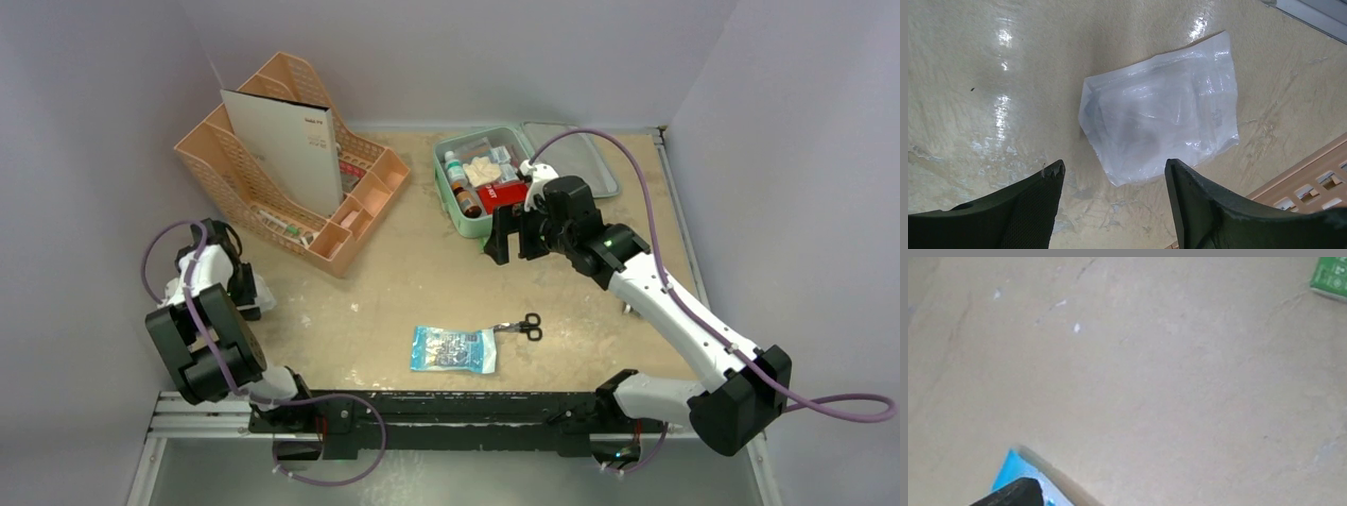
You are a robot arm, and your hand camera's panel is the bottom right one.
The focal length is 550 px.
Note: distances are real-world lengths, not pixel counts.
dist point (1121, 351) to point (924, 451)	183mm
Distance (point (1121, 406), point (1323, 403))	135mm
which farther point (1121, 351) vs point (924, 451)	point (924, 451)
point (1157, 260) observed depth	369mm
